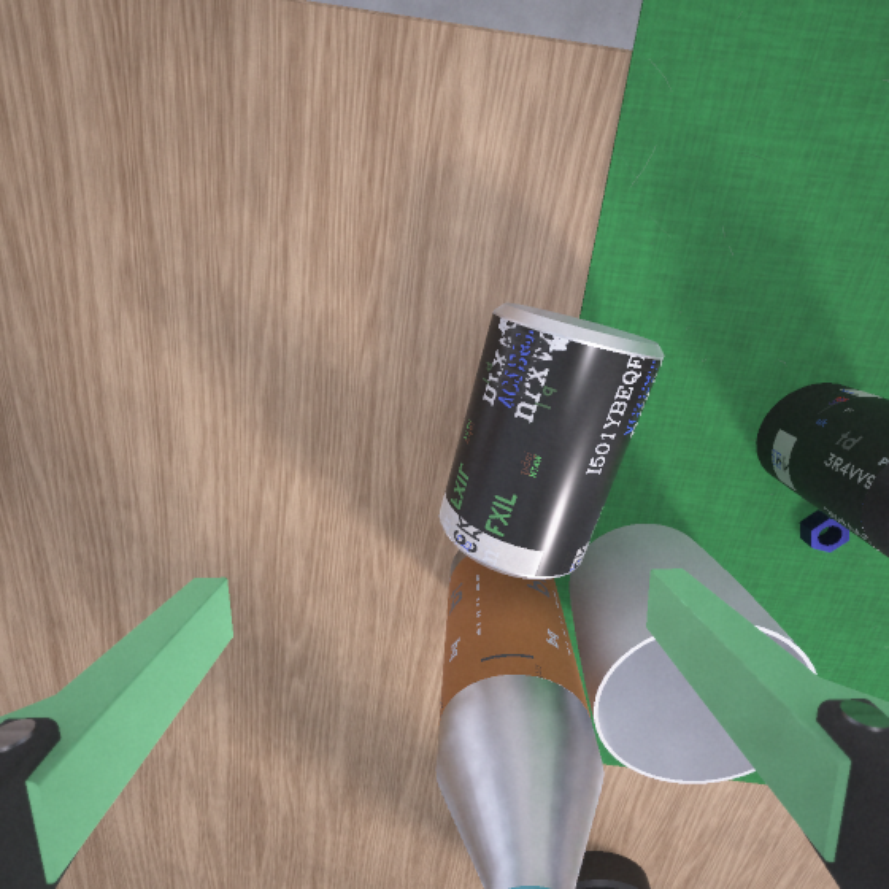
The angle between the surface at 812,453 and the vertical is 0°.
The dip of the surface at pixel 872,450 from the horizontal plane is 90°.
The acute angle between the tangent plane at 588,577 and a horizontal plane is 85°.
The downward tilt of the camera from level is 69°.
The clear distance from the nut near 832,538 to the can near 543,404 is 13 centimeters.
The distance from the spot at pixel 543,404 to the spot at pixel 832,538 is 21 centimeters.
